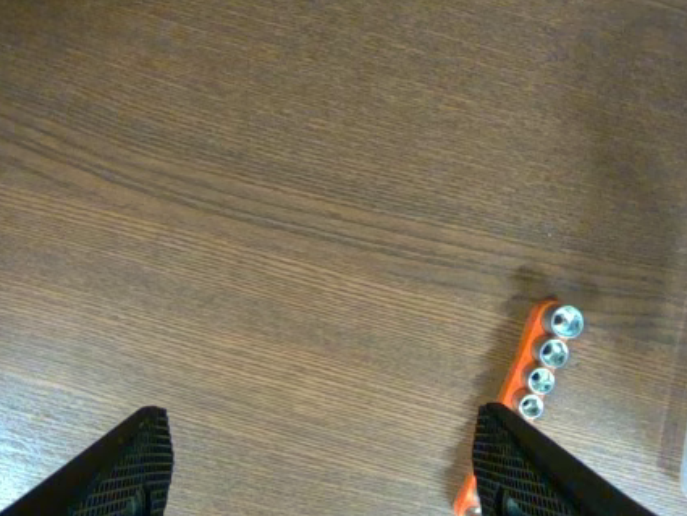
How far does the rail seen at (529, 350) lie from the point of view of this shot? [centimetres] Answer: 26.5 cm
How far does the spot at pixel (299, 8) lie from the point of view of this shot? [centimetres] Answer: 27.1 cm
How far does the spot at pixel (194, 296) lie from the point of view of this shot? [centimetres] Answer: 26.8 cm
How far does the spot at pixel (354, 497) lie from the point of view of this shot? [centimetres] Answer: 27.1 cm
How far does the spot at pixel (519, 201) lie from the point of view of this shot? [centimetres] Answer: 27.4 cm
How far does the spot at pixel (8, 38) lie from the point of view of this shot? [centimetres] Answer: 26.6 cm
